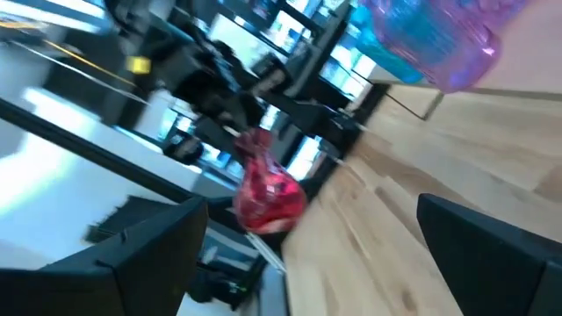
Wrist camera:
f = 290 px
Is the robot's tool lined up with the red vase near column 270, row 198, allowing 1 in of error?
No
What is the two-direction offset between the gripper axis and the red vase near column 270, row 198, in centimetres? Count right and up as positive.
[-2.6, -6.7]
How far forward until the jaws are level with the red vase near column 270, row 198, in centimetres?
13.1
